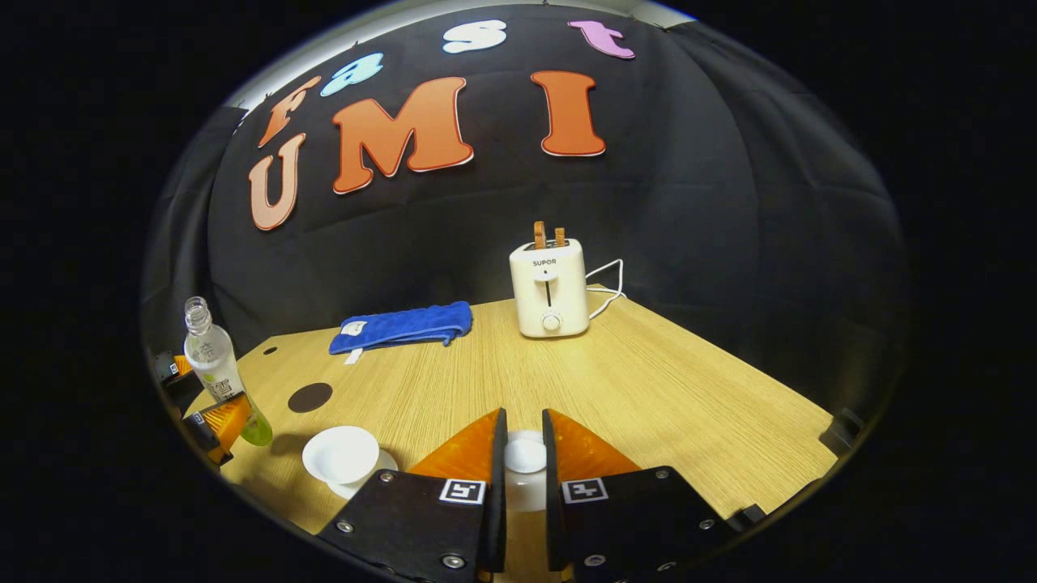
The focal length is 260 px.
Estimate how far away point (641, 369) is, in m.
0.29
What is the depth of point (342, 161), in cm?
46.0
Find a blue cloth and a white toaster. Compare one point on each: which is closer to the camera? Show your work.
Blue cloth: at (441, 322), depth ≈ 53.4 cm
White toaster: at (548, 274), depth ≈ 39.7 cm
Compare the depths: 39.7 < 53.4
Answer: white toaster
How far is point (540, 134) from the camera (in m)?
0.50
